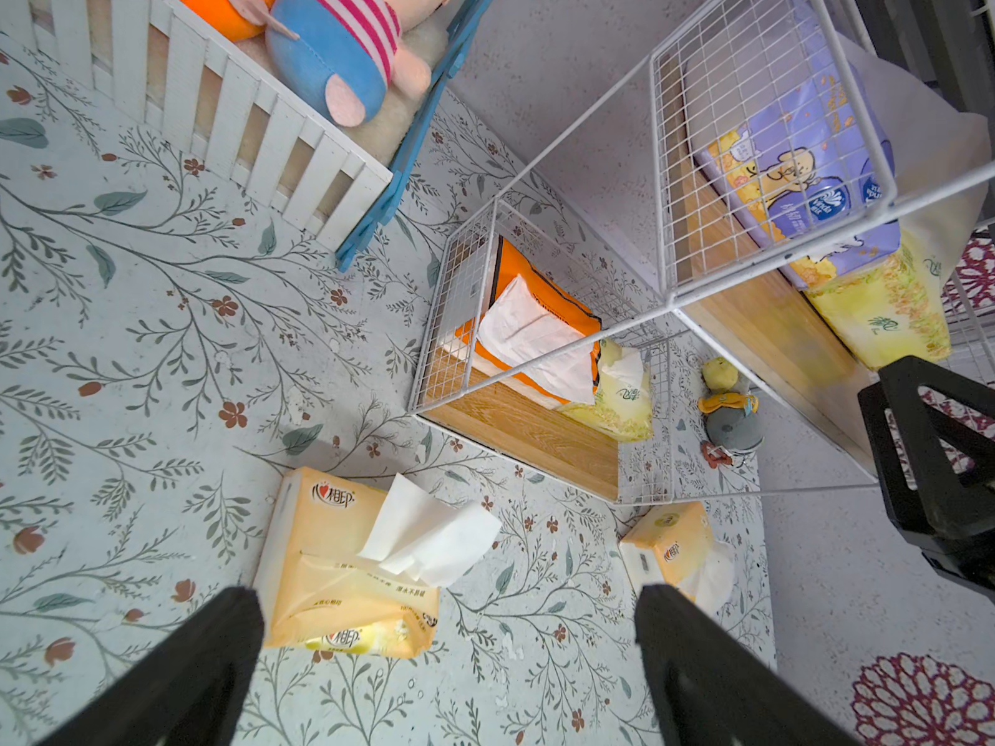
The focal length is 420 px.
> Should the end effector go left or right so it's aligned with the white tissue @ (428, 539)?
Left.
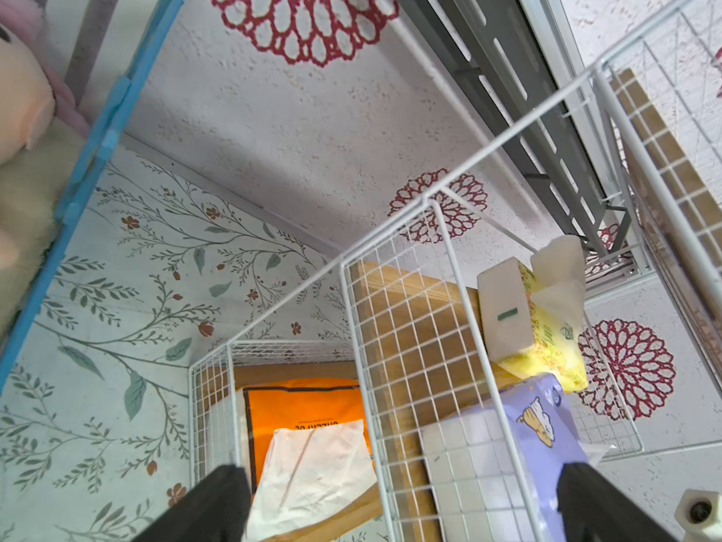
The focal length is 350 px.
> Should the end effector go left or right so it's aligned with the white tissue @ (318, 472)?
Left.
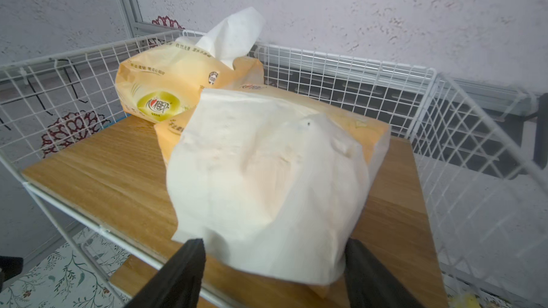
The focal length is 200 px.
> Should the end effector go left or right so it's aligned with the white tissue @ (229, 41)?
Left.
